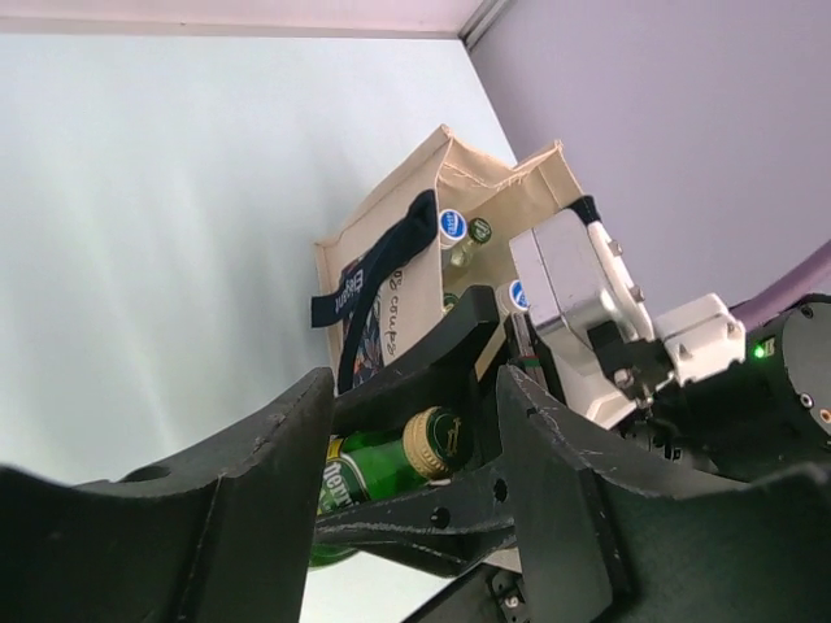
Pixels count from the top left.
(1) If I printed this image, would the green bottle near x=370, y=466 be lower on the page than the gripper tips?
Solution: Yes
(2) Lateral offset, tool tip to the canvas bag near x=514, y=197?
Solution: 3.8 inches right
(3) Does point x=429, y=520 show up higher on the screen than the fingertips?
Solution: No
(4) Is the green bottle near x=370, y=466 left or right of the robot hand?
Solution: Left
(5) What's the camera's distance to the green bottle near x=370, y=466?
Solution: 9.3 inches
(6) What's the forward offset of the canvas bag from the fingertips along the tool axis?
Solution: 12.9 inches
